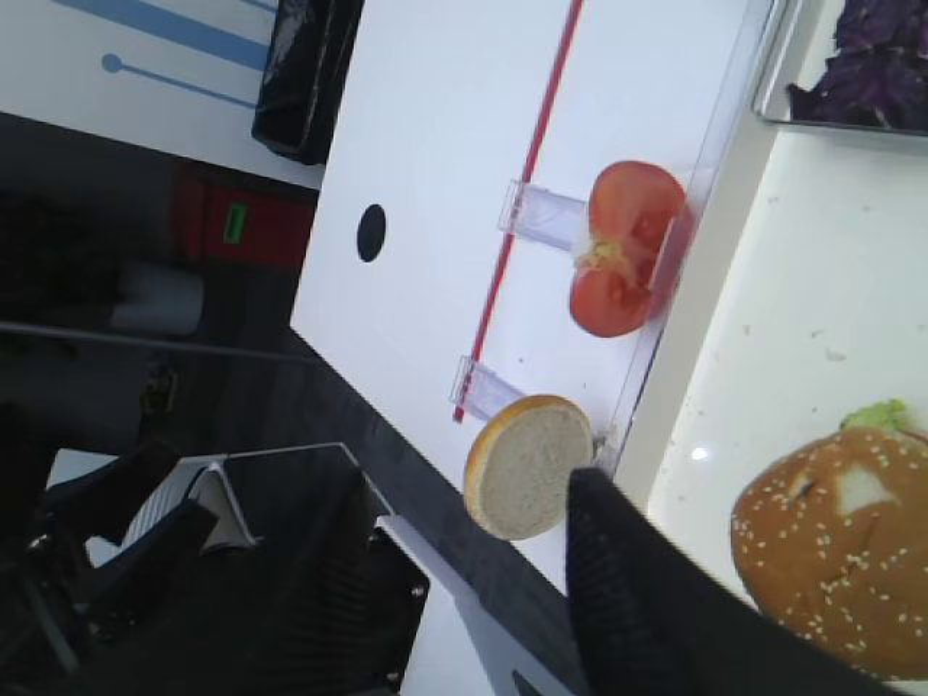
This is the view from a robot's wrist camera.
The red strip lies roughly 43.4 centimeters from the fingertips.
